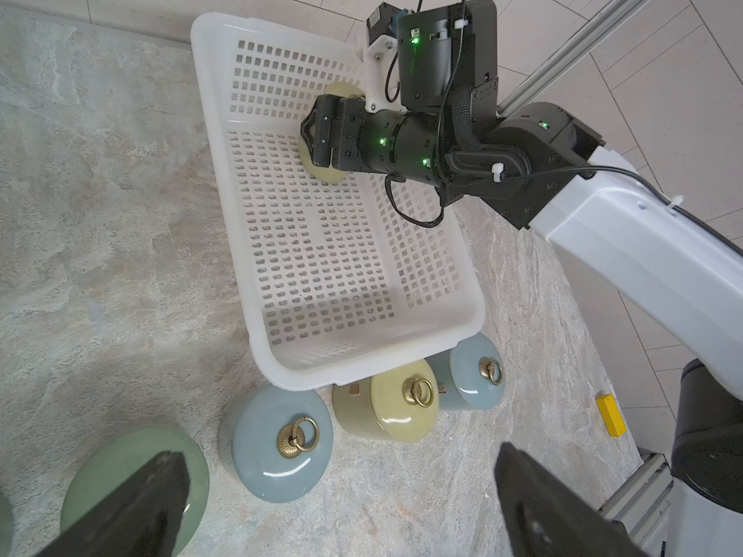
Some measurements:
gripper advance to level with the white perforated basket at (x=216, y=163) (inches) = 8.9
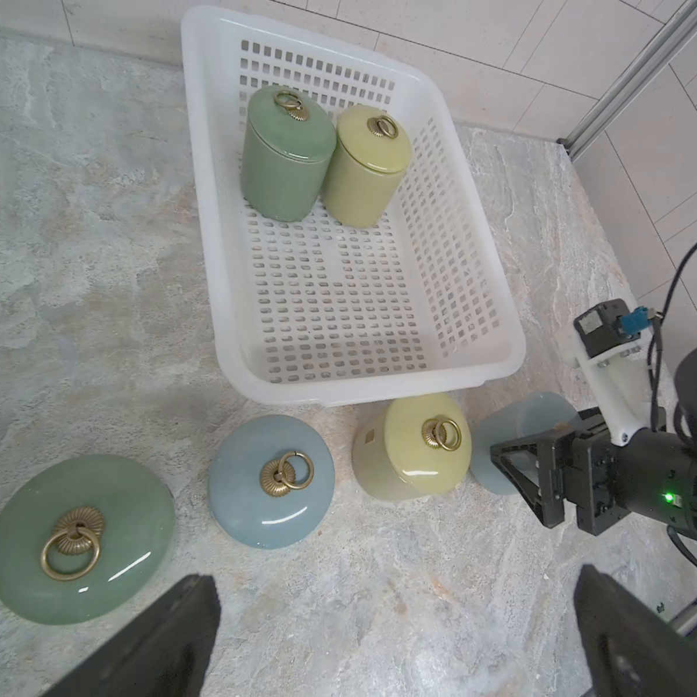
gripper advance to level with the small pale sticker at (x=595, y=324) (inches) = 8.3
